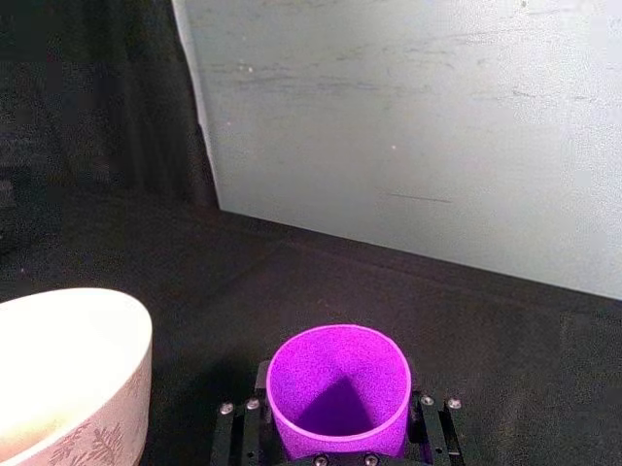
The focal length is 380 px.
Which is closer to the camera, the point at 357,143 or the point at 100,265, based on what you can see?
the point at 100,265

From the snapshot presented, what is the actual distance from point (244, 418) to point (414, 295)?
25.9 centimetres

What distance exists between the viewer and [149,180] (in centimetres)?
84.1

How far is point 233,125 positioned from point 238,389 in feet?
2.24

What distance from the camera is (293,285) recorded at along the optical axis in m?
0.39

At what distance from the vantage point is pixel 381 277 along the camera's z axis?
38.5 cm

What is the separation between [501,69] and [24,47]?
2.547 ft

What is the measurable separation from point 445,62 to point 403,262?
1.183 feet

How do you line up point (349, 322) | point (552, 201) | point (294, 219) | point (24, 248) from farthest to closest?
point (294, 219) → point (552, 201) → point (24, 248) → point (349, 322)

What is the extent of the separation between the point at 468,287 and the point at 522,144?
0.33m

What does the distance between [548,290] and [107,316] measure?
1.158 ft

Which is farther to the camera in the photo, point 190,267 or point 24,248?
point 24,248

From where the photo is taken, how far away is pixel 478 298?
34.5 centimetres

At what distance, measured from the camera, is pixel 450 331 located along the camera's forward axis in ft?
1.04

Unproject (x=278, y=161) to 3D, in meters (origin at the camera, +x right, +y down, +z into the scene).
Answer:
(-0.070, -0.158, 0.835)

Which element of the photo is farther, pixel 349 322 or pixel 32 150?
pixel 32 150

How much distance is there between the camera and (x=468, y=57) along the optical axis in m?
0.56

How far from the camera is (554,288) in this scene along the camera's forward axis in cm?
34.1

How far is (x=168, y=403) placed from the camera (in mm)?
289

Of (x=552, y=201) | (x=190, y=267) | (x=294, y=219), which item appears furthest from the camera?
(x=294, y=219)

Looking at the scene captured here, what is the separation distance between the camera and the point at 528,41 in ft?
1.70

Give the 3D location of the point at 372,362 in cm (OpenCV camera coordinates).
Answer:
(2.5, 5.1, 15.2)

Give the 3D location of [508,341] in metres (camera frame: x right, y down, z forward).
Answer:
(0.158, 0.086, 0.303)
